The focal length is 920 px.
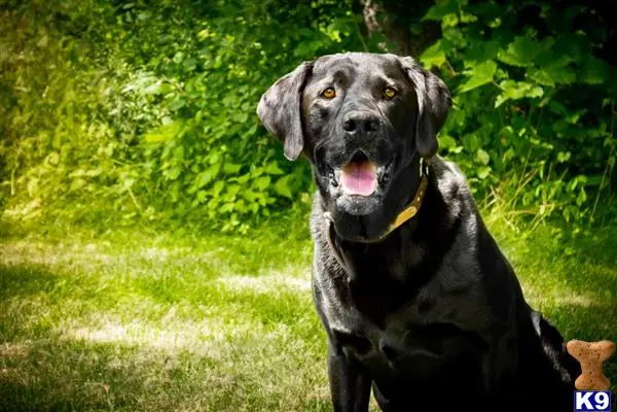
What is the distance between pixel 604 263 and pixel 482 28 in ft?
6.31

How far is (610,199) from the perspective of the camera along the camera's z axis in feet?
20.1

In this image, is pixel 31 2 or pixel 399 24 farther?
pixel 31 2

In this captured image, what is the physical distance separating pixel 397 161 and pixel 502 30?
363 cm

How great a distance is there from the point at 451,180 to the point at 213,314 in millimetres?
2099

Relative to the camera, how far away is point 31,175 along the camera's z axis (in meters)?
7.92

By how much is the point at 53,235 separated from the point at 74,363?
330 centimetres

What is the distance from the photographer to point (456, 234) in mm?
2871

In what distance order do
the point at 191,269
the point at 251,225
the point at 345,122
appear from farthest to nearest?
1. the point at 251,225
2. the point at 191,269
3. the point at 345,122

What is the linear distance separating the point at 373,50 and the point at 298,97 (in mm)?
3901

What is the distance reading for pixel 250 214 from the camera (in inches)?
276

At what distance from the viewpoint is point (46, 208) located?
25.0ft

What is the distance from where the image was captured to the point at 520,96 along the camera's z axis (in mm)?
5750

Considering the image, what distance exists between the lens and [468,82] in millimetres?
5816

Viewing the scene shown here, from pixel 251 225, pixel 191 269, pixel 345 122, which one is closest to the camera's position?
pixel 345 122

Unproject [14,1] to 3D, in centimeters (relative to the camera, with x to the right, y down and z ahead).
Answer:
(-270, -188, 844)

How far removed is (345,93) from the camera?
289 cm

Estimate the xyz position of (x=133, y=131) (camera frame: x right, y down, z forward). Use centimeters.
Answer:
(-156, -66, 815)

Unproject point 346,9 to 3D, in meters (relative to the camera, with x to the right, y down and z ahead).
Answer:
(0.30, -1.55, 7.28)

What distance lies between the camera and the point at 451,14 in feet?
20.7

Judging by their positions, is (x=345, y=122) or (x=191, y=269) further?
(x=191, y=269)

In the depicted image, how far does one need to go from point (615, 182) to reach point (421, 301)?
392 centimetres
